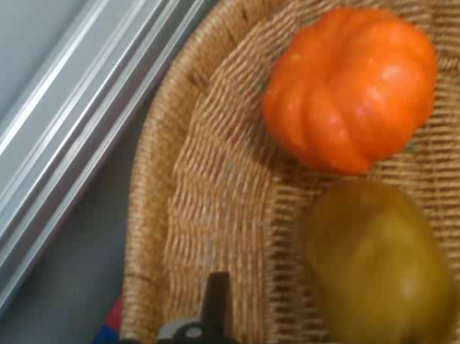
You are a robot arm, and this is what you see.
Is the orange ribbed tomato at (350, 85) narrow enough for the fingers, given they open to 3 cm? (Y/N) N
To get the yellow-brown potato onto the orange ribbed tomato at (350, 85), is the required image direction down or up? up
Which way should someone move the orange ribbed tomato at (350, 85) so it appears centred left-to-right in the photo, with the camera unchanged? left
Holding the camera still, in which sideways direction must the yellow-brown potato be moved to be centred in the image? left
